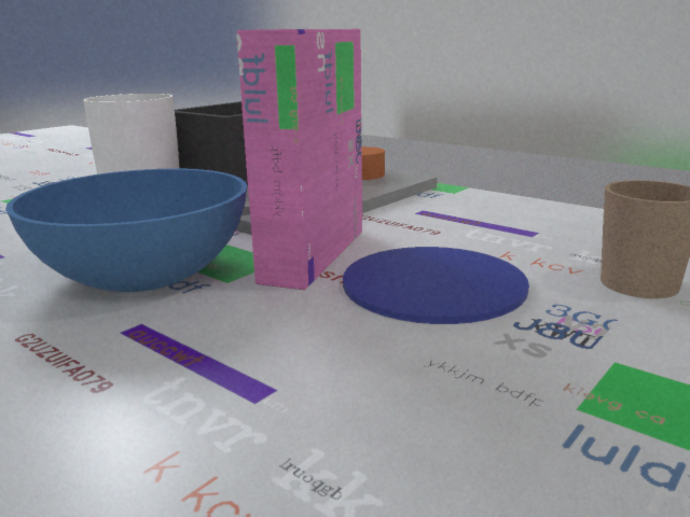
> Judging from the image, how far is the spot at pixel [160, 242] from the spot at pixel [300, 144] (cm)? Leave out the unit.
8.4
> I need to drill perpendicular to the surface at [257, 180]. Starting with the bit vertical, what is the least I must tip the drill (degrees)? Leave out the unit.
90
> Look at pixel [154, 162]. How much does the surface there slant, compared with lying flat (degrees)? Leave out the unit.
88
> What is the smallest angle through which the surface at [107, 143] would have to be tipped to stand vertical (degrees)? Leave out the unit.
1
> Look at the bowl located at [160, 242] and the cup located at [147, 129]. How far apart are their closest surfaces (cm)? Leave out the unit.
9.7
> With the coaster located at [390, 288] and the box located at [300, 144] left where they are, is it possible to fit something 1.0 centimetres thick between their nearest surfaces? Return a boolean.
True
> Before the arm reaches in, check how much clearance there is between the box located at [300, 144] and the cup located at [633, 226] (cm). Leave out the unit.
14.8
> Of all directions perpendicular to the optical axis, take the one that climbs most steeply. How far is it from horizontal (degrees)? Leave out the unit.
70
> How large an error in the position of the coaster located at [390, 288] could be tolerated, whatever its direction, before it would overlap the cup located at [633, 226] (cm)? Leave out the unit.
4.1
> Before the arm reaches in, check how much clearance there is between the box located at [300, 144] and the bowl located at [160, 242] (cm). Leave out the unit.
0.8
